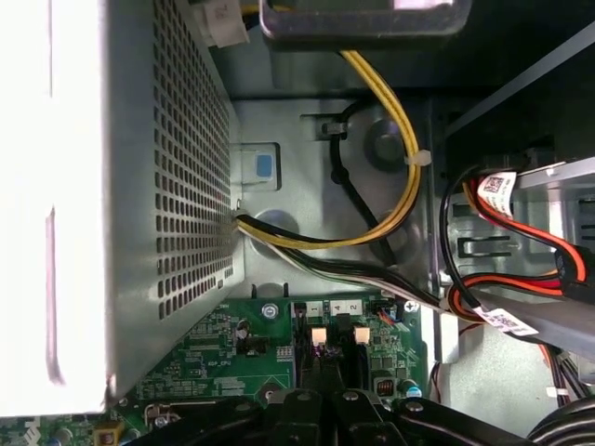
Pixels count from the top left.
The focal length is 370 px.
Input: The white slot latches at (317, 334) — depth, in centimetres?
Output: Roughly 17.6 centimetres from the viewpoint.
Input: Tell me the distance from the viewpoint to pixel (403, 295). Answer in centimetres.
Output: Approximately 18.2 centimetres.
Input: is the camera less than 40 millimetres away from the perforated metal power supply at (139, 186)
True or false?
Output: false
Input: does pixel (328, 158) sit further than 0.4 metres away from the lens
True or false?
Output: false
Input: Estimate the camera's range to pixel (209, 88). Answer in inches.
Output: The depth is 4.9 inches.
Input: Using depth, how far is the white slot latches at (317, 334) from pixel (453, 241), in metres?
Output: approx 0.090 metres
